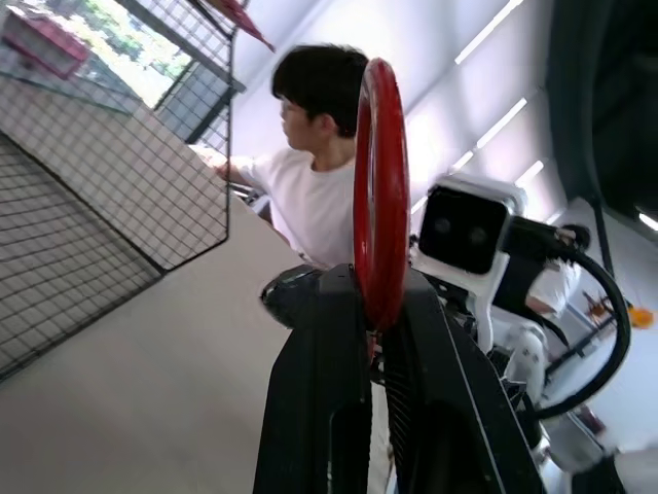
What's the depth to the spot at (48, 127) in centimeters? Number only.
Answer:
43.9
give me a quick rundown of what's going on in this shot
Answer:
The view is tilted, with black gripper fingers in front holding a red, rounded object upright. Behind it, a dark-haired person in a white top is looking off to the left beside a pale surface with black wire mesh. On the right there's white and black equipment with a thick black cable, and strip lights overhead.
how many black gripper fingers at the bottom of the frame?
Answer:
Two
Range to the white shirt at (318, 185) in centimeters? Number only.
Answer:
97.6
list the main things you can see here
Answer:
A red rounded object, black gripper fingers, a person in white, black wire mesh, a pale surface, white and black equipment, a black cable and ceiling lights.
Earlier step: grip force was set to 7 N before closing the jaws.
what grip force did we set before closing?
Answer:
The grip force was set to 7 N.
